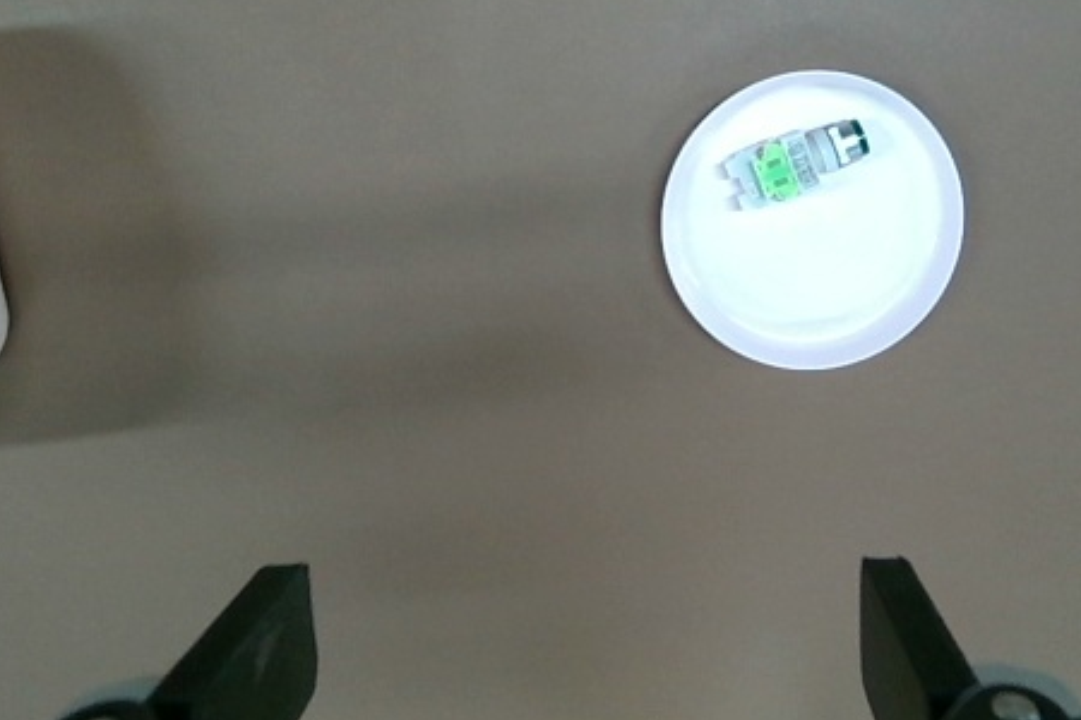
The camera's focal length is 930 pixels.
1. Which side should I shove the plate at (813,296) from, right or left, so it slides out of the frame across the more distant side edge?
right
2. If the image is split into two equal columns numbered 0 and 1 from the right, which holds the plate at (813,296), column 0 or column 1?
column 0
